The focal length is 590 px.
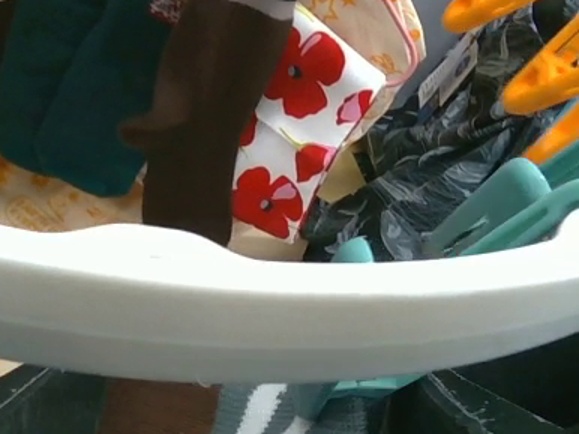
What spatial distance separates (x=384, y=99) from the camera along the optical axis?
44.2 cm

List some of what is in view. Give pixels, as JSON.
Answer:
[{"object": "teal clip", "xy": [384, 385]}]

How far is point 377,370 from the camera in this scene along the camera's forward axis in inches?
3.53

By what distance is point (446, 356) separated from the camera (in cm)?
9.2

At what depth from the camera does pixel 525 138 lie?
50.4cm

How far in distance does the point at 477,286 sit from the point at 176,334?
0.044 meters

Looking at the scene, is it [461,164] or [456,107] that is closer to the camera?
[461,164]

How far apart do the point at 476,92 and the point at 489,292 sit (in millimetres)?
556

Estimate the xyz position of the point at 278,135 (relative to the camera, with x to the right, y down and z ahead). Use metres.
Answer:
(-0.008, -0.057, 0.422)

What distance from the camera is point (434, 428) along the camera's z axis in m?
0.100

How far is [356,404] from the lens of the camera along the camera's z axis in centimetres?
12.5

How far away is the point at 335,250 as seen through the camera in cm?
62.6

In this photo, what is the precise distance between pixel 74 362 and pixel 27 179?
0.555 metres

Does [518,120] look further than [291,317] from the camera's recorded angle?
Yes

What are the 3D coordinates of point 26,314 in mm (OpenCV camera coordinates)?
(-34, 13, 73)

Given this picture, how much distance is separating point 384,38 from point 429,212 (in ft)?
0.680

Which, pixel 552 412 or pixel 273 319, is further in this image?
pixel 552 412

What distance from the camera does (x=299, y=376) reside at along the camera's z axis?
8.6cm
